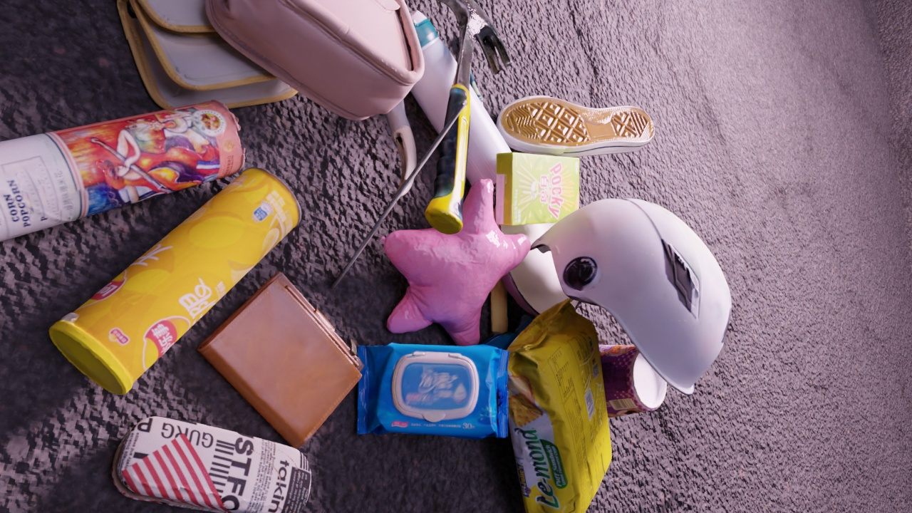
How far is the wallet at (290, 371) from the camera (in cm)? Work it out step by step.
Opposite edges: (235, 311), (333, 411)
True size parallel to the image plane ≈ 13.1 cm
Size in pixels = √((333 − 235)² + (411 − 311)²) = 140 px
Focal length ≈ 650 px
Distance = focal length × true size ÷ size in pixels = 650 × 13.1 ÷ 140 = 60.8 cm
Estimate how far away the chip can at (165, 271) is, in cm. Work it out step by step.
Opposite edges: (79, 371), (276, 177)
True size parallel to the image plane ≈ 22.9 cm
Size in pixels = √((276 − 79)² + (371 − 177)²) = 276 px
Distance = focal length × true size ÷ size in pixels = 650 × 22.9 ÷ 276 = 53.9 cm
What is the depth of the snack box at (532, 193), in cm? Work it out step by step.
Opposite edges: (495, 188), (579, 188)
True size parallel to the image plane ≈ 10.4 cm
Size in pixels = 579 − 495 = 84 px
Distance = focal length × true size ÷ size in pixels = 650 × 10.4 ÷ 84 = 80.5 cm
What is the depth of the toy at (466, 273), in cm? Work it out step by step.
Opposite edges: (479, 180), (478, 343)
True size parallel to the image plane ≈ 17.9 cm
Size in pixels = √((479 − 478)² + (343 − 180)²) = 163 px
Distance = focal length × true size ÷ size in pixels = 650 × 17.9 ÷ 163 = 71.4 cm
